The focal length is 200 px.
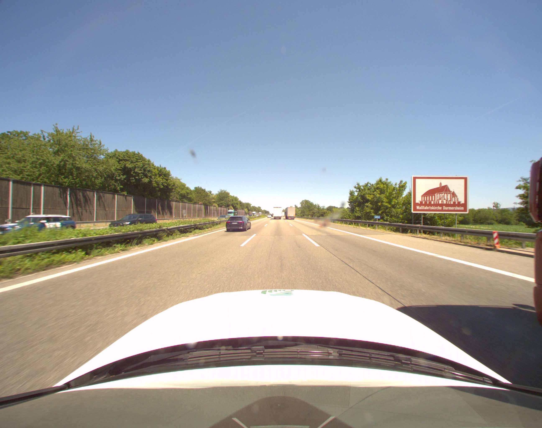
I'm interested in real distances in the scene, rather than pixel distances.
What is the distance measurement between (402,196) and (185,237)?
26792 mm

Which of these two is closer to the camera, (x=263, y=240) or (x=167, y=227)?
(x=263, y=240)

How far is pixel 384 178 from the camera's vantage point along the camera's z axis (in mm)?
31761

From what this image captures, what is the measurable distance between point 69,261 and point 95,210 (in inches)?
1285

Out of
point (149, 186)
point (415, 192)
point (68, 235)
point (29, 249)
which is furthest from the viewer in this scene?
point (149, 186)

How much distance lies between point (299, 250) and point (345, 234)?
764 centimetres

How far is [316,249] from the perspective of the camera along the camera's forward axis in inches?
340

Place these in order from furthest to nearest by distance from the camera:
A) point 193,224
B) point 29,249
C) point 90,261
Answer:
point 193,224, point 90,261, point 29,249

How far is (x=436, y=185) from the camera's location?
15.3m

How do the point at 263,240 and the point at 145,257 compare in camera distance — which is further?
the point at 263,240

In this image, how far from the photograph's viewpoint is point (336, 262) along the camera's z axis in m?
6.44

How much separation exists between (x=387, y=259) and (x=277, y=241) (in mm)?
6102

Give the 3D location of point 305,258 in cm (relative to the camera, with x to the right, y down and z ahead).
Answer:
(106, 156, 700)

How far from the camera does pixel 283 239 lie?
39.8 feet

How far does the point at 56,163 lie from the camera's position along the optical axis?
25.7 m

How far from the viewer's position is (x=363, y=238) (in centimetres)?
1241

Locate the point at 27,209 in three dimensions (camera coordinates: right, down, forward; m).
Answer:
(-27.93, -0.31, 22.91)

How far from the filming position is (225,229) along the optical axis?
16.3 m

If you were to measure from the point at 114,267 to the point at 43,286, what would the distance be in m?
1.62

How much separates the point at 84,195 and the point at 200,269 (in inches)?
1406

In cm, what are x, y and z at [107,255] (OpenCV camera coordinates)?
(-677, 171, 821)

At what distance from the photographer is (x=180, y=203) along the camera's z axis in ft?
196

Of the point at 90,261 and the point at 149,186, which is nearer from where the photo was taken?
the point at 90,261
